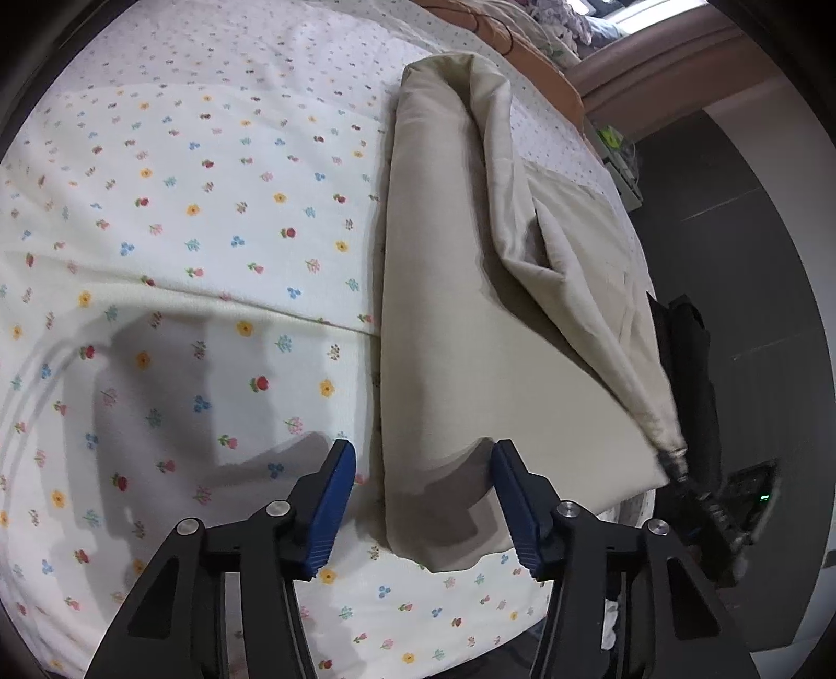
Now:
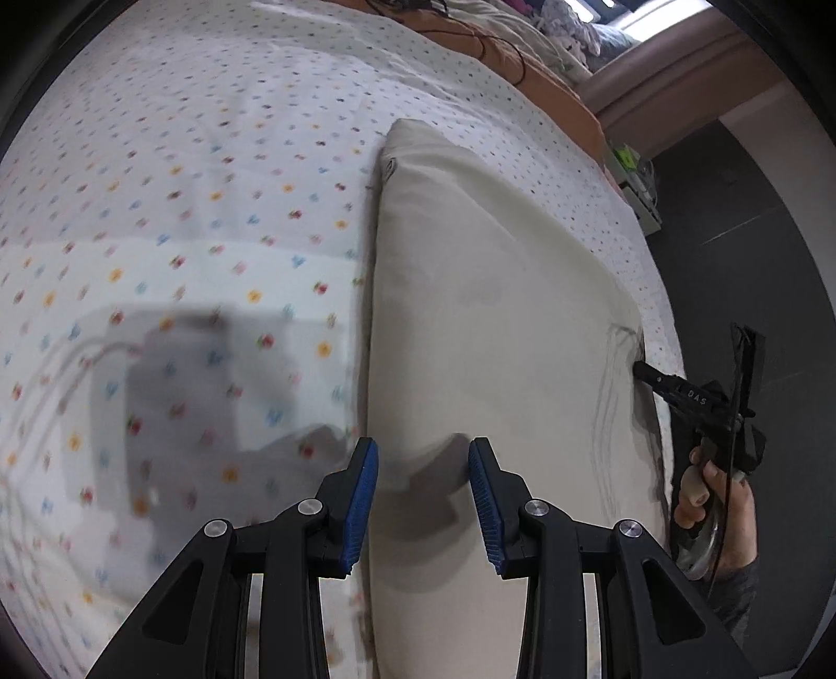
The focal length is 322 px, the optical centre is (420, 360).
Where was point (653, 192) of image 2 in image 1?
[635, 171]
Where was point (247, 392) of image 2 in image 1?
[304, 161]
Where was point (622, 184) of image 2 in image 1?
[604, 160]
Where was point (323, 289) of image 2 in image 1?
[359, 128]
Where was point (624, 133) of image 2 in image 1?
[609, 116]
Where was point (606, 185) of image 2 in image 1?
[583, 145]
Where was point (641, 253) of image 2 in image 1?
[614, 203]
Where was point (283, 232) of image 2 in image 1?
[331, 98]
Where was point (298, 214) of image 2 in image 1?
[341, 94]
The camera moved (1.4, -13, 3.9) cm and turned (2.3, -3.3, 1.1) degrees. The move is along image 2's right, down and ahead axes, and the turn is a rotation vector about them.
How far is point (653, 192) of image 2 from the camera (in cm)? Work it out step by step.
In image 1: (635, 171)
Lens distortion: too large to triangulate
Depth ≈ 115.1 cm
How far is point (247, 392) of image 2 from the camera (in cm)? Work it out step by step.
In image 1: (304, 161)
Lens distortion: too large to triangulate
Depth ≈ 13.2 cm
